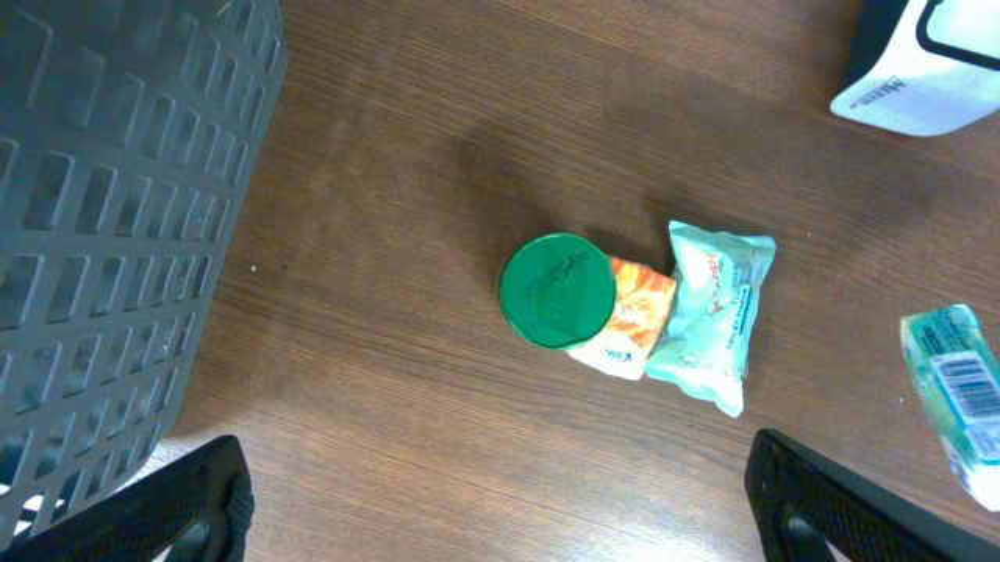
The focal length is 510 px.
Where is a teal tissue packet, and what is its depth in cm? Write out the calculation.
Pixel: (724, 259)
Endpoints: (695, 397), (723, 234)
Span in the image = sqrt((723 - 695)^2 + (397 - 234)^2) = 165 px
True span: about 11.5 cm
Depth = focal length * true span / span in the image = 510 * 11.5 / 165 = 35.5 cm
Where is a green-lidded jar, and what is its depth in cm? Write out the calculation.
Pixel: (557, 280)
Endpoints: (540, 237), (576, 345)
Span in the image = sqrt((576 - 540)^2 + (345 - 237)^2) = 114 px
True span: about 6.4 cm
Depth = focal length * true span / span in the image = 510 * 6.4 / 114 = 28.6 cm
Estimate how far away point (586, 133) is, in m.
0.368
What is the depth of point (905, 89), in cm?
32.7
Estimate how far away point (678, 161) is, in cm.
37.0
